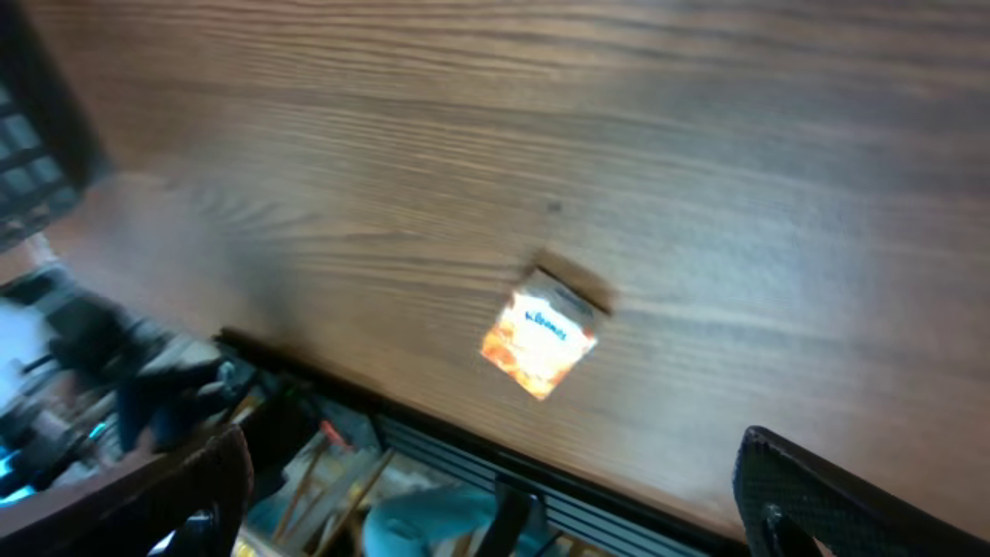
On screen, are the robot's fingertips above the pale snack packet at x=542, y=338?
No.

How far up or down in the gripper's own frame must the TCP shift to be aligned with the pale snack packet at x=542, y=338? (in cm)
Down: 7.8 centimeters.

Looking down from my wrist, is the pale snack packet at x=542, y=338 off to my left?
no

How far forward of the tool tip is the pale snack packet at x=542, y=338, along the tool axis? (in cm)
About 17.1 centimeters.

